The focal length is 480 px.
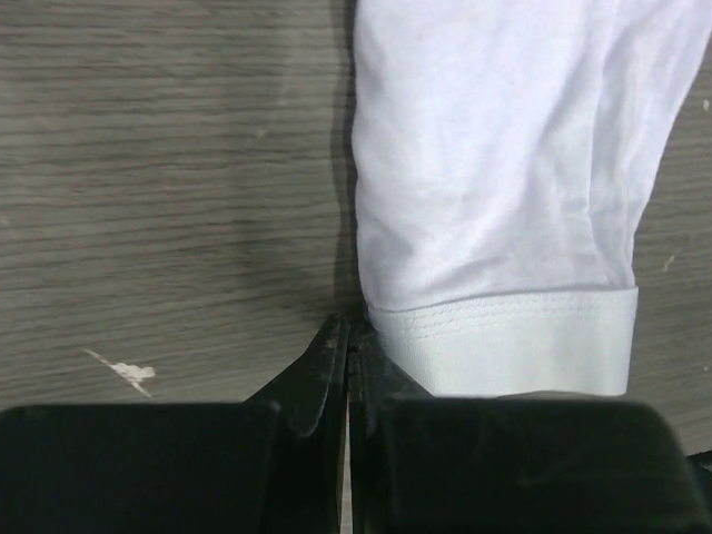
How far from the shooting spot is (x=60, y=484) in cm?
3.1

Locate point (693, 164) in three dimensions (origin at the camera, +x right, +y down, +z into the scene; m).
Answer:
(0.116, -0.035, 0.164)

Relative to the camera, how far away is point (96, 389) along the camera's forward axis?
5.43 inches

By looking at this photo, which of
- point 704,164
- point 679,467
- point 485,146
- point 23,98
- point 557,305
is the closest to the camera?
point 679,467

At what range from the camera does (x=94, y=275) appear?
0.124m

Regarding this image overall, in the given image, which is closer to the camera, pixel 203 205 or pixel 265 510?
pixel 265 510

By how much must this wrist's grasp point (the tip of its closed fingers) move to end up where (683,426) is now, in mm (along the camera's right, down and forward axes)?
(163, 59, 83)

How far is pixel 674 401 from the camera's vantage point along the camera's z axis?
221 millimetres

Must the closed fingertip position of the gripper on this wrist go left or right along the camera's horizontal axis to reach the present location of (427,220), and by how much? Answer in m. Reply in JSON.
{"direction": "right", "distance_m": 0.022}

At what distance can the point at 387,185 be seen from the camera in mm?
122

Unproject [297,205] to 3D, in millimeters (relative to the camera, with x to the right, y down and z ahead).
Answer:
(-16, -17, 131)

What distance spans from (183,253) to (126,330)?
1.12 inches

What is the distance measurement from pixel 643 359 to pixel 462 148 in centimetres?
14.1

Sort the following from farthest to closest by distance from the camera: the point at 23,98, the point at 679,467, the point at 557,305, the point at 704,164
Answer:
the point at 704,164, the point at 557,305, the point at 23,98, the point at 679,467

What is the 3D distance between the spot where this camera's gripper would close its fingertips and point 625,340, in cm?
9.1

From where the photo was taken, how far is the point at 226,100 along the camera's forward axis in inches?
4.55

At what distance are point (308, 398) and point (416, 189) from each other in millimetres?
62

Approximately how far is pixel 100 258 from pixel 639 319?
0.630 feet

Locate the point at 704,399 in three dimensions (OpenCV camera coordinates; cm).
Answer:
(16.7, 6.4, 22.8)

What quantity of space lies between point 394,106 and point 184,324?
83 millimetres

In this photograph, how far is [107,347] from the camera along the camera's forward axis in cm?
13.3

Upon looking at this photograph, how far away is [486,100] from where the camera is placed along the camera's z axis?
0.397 feet

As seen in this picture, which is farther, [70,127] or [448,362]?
[448,362]

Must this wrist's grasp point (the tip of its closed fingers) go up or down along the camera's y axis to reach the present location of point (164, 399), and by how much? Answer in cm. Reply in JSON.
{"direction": "down", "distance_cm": 2.2}

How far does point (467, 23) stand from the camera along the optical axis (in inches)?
4.56

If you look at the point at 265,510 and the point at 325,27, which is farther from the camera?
the point at 325,27

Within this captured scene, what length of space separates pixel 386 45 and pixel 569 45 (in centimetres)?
4.8
